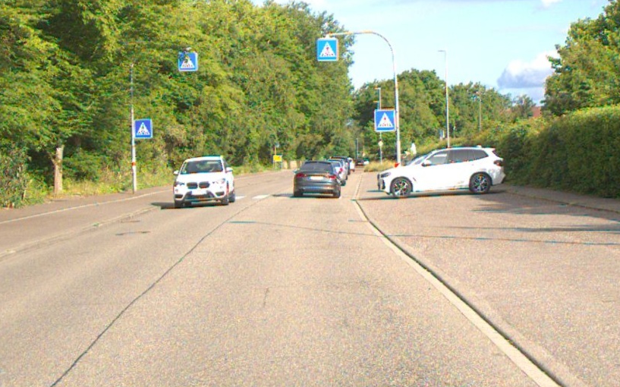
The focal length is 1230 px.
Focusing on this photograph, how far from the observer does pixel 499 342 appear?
9.68m

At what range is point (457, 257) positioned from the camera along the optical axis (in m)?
16.9

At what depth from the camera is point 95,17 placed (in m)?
43.8

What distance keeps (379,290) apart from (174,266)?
4.28 meters

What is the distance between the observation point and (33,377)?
27.8ft

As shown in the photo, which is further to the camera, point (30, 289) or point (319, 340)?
point (30, 289)

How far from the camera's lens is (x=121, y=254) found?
19395 mm

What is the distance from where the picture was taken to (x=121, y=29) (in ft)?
163

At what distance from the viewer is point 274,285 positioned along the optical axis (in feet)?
46.0

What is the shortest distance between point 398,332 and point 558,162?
3290 cm

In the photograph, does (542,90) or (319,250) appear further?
(542,90)

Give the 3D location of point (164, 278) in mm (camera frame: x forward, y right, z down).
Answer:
(15369, -1830, 1021)

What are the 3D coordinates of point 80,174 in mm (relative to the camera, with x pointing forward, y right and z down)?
(54054, -10136, -800)

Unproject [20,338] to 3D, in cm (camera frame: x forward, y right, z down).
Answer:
(1042, -246, 117)

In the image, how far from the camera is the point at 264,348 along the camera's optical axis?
9.53 m

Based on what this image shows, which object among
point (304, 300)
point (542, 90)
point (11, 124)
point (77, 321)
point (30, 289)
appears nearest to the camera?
point (77, 321)

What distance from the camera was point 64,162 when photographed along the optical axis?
53.5 metres

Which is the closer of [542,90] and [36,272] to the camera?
[36,272]

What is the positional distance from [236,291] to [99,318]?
2.27 meters

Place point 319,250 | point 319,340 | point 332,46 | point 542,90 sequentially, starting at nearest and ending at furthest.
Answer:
point 319,340 → point 319,250 → point 332,46 → point 542,90

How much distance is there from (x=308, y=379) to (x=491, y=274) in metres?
6.78

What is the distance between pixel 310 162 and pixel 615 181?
16923 mm

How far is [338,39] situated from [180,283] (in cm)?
3346
